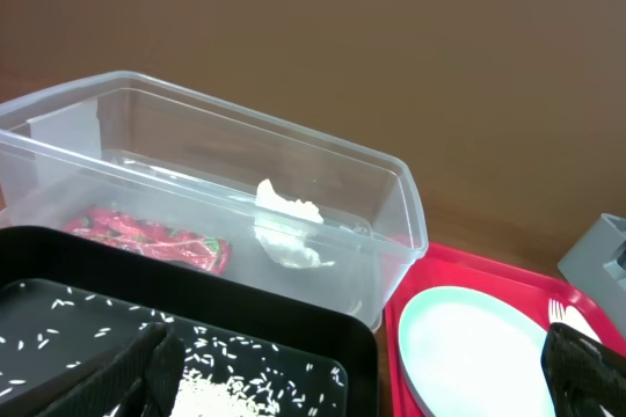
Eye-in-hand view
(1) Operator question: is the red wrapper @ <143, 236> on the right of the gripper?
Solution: no
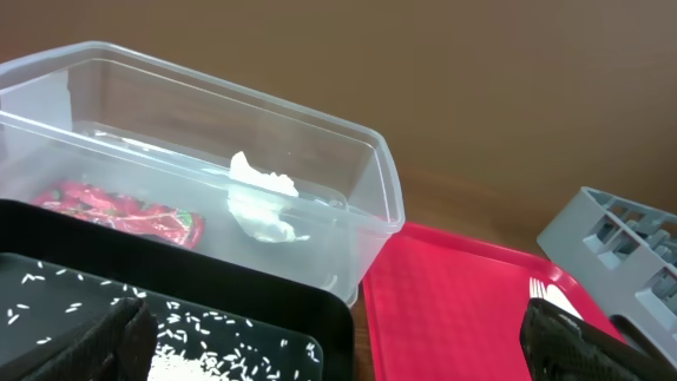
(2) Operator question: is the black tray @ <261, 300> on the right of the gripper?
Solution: no
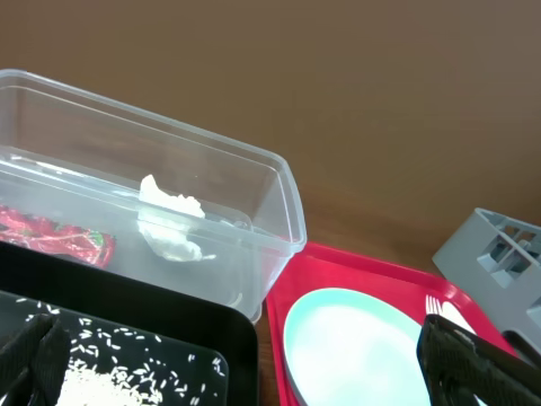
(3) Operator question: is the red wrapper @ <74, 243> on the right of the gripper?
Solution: no
